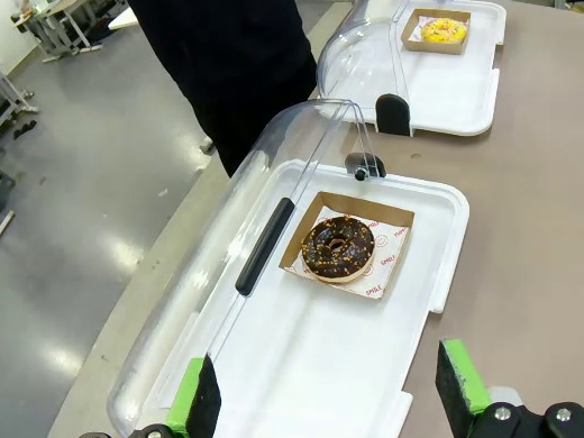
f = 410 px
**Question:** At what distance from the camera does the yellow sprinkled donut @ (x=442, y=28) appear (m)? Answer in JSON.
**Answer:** {"value_m": 0.729}

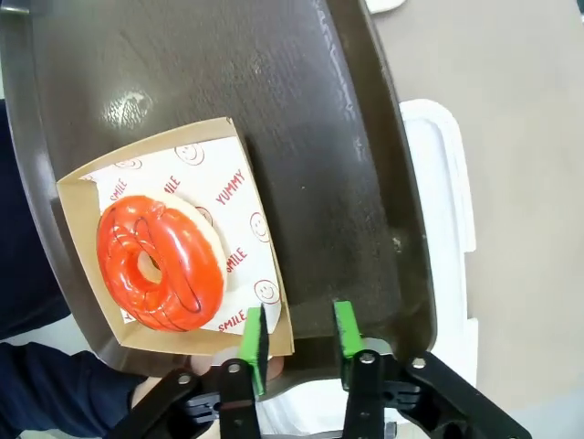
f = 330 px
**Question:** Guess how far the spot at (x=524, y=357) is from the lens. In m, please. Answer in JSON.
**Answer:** {"value_m": 0.395}

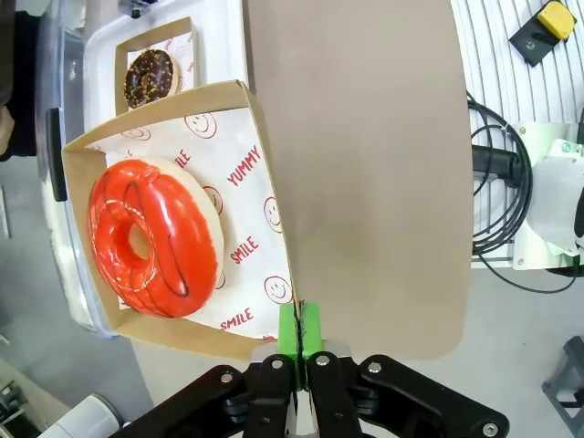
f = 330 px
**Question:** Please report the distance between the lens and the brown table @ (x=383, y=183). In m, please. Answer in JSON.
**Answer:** {"value_m": 0.369}

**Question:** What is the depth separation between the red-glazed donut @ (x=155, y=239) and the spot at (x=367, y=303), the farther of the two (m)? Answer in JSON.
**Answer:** {"value_m": 0.260}

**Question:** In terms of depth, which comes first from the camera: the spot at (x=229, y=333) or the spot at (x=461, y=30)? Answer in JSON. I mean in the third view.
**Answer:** {"value": "spot at (x=229, y=333)"}

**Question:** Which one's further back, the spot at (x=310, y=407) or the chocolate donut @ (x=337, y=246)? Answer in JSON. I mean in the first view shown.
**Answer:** {"value": "chocolate donut @ (x=337, y=246)"}

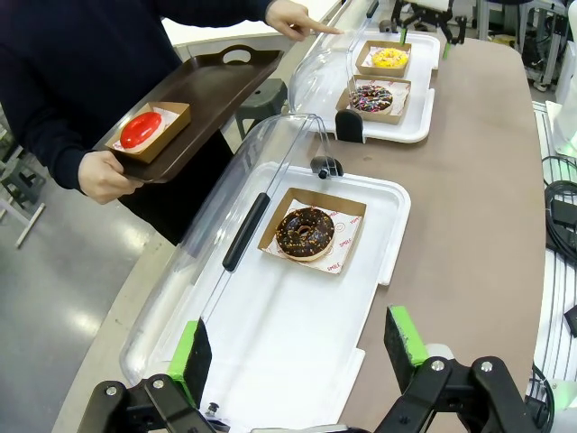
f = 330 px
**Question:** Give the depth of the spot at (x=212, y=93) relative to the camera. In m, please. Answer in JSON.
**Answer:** {"value_m": 0.595}

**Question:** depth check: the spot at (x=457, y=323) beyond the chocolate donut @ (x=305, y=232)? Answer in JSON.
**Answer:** {"value": false}

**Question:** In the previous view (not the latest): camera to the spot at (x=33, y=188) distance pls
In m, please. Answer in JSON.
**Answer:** {"value_m": 1.937}

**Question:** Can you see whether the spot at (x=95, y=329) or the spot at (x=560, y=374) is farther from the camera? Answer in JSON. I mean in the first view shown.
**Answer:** {"value": "spot at (x=95, y=329)"}

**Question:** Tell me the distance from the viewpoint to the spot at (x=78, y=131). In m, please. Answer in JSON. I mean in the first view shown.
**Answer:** {"value_m": 2.841}

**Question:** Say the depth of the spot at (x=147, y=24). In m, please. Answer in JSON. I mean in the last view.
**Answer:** {"value_m": 0.575}

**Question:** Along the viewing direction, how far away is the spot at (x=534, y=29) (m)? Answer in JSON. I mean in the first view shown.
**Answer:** {"value_m": 0.705}

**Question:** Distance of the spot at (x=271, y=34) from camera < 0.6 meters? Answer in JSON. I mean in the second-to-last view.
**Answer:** {"value": true}

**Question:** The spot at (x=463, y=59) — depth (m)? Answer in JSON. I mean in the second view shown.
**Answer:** {"value_m": 0.308}

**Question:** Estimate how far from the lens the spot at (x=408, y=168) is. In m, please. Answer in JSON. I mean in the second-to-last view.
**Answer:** {"value_m": 0.357}

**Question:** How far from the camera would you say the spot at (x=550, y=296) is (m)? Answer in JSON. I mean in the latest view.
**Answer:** {"value_m": 0.498}

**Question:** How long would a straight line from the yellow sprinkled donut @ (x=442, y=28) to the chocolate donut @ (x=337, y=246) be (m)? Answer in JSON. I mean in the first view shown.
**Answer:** {"value_m": 0.536}

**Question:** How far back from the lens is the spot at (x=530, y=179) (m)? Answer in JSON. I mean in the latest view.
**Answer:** {"value_m": 0.492}

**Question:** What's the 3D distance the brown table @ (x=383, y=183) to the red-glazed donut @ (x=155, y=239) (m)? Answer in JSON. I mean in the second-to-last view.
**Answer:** {"value_m": 0.286}

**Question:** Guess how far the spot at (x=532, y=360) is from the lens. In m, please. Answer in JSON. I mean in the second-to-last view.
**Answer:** {"value_m": 1.059}

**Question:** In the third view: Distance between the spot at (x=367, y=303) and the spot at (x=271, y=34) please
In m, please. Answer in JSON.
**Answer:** {"value_m": 0.362}

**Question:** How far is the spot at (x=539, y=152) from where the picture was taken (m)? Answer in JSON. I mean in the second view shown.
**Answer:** {"value_m": 0.317}

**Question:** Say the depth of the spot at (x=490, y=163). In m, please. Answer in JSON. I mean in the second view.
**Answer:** {"value_m": 0.336}

